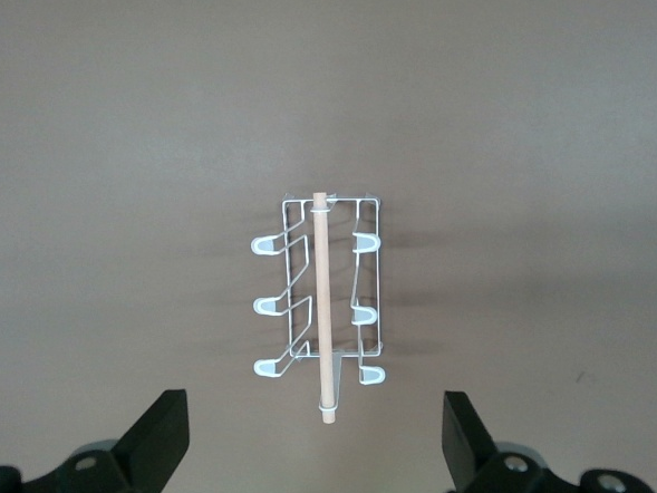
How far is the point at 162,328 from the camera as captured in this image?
65.7 centimetres

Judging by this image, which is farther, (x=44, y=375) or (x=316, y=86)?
(x=44, y=375)

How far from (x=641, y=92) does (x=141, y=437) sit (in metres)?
0.694

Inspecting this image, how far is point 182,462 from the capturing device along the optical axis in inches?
27.05

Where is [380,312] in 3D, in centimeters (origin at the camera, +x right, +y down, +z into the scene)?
(7.7, 9.7, 62.8)

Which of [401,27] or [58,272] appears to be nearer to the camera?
[401,27]

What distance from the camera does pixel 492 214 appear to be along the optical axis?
23.50 inches

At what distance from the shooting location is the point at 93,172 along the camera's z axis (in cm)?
62.9

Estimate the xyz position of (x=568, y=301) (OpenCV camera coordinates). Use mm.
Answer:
(345, 79, 606)

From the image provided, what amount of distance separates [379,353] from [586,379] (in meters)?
0.310

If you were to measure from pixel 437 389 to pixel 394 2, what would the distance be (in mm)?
546

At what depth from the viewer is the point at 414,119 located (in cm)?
58.6

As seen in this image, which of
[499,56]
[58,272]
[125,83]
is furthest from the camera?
[58,272]

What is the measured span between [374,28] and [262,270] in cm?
36.5

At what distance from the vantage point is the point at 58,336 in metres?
0.670

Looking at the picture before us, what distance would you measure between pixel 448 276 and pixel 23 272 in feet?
2.071

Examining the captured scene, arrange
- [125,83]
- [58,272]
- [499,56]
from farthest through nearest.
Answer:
[58,272] → [125,83] → [499,56]

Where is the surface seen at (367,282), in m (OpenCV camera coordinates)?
(0.057, 0.052, 0.621)

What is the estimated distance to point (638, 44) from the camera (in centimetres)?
55.2

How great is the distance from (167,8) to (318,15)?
0.668ft

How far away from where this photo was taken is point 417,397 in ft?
2.111

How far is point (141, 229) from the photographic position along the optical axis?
0.636m

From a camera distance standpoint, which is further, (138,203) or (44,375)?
(44,375)
